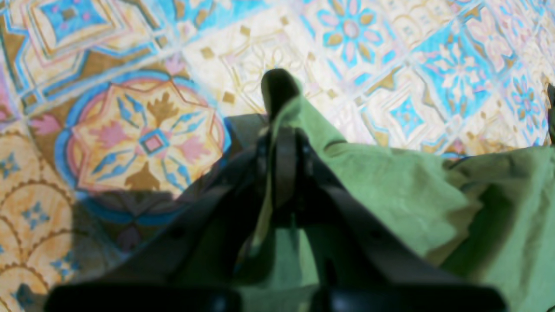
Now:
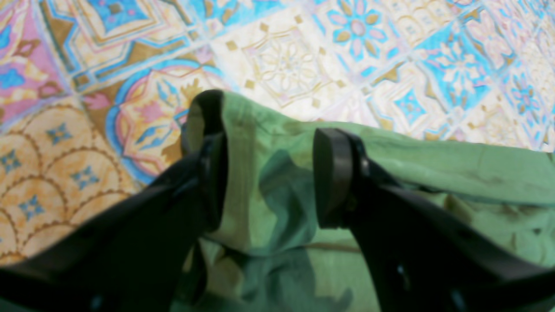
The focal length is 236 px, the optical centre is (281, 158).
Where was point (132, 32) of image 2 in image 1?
[87, 40]
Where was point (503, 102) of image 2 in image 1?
[503, 108]
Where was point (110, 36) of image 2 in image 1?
[61, 46]
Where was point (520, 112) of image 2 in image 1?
[520, 118]
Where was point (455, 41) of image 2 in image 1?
[455, 43]
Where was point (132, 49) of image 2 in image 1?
[87, 59]
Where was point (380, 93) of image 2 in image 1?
[374, 103]
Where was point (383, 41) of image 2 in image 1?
[379, 44]
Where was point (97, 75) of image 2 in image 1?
[45, 93]
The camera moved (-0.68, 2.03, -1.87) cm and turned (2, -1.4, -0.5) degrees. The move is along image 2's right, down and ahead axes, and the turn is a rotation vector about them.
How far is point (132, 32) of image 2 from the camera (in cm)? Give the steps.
Match in image 1: (87, 40)
Lens distortion: small
Without the rotation = (87, 40) rotated by (-2, 1.4, 0.5) degrees = (100, 51)
Parallax in x = 100 - 132 = -32 px
Pixels from centre = 100 - 281 = -181 px
Depth = (focal length · move right - pixels from centre · move ahead) / parallax = (236 · (-0.68) - (-181) · (-1.87)) / (-32) = (-160.48 - 338.47) / (-32) = -498.95 / (-32) = 15.6 cm
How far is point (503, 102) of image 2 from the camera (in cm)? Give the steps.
Match in image 1: (503, 108)
Lens distortion: small
Without the rotation = (503, 108) rotated by (-2, 1.4, 0.5) degrees = (513, 117)
Parallax in y = 117 - 102 = 15 px
Pixels from centre = 117 - 158 = -41 px
Depth = (focal length · move down - pixels from centre · move ahead) / parallax = (236 · 2.03 - (-41) · (-1.87)) / 15 = (479.08 - 76.67) / 15 = 402.41 / 15 = 26.8 cm
